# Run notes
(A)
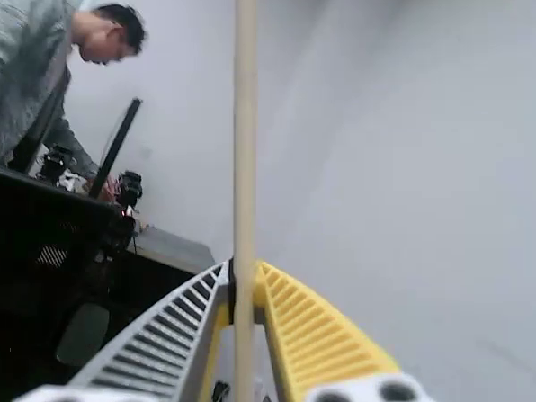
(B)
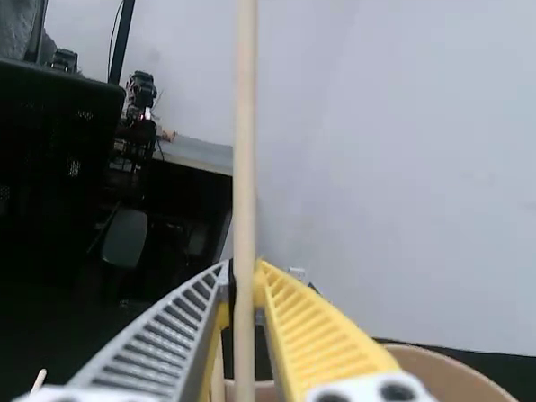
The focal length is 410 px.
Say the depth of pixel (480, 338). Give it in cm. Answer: 79.9
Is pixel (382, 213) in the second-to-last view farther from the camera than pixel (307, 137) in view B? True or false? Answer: false
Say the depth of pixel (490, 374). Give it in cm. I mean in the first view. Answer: 75.1
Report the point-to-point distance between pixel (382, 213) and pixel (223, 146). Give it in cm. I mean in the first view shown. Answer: 89.4
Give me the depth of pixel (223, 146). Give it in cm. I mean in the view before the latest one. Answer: 184.5
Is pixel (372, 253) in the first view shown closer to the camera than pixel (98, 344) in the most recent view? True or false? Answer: false
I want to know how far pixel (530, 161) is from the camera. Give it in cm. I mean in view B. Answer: 75.5
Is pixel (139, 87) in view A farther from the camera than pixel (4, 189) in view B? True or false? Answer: true
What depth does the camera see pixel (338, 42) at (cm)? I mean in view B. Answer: 150.3
